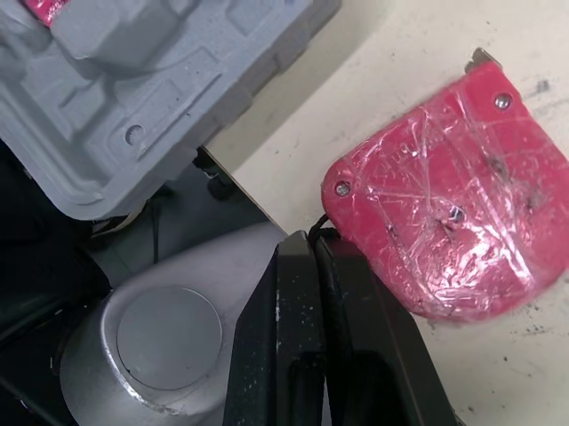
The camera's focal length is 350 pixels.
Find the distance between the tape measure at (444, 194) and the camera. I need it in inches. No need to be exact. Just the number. 3
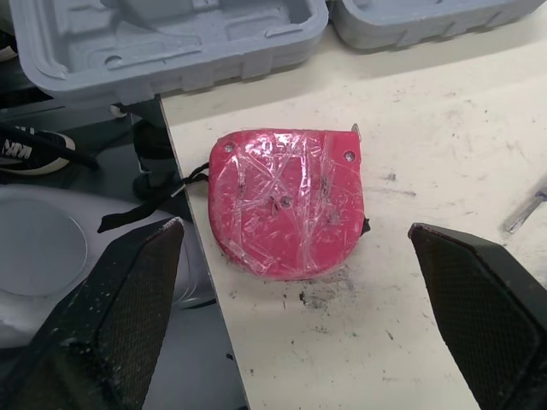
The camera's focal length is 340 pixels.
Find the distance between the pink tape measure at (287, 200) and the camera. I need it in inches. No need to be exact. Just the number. 5
